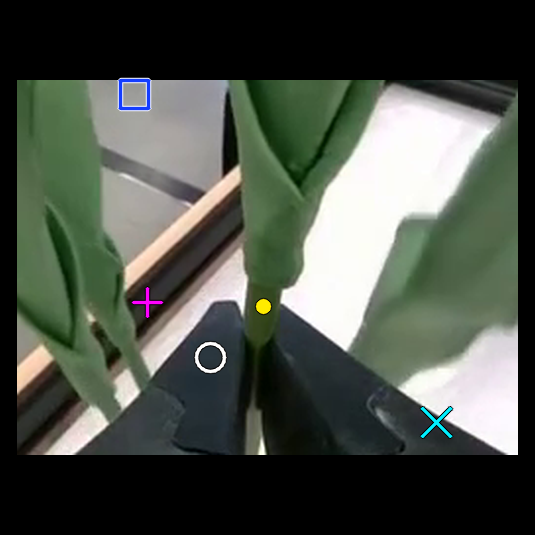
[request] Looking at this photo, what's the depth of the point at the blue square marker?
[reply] About 207.3 cm
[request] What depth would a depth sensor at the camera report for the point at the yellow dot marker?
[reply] About 9.7 cm
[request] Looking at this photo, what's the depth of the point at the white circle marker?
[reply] About 8.4 cm
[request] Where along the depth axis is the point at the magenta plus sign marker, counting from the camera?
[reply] About 38.4 cm
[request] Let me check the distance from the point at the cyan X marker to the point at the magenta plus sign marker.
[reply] About 32.8 cm
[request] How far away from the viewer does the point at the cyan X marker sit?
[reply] About 6.9 cm
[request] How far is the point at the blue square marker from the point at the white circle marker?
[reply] About 212.3 cm
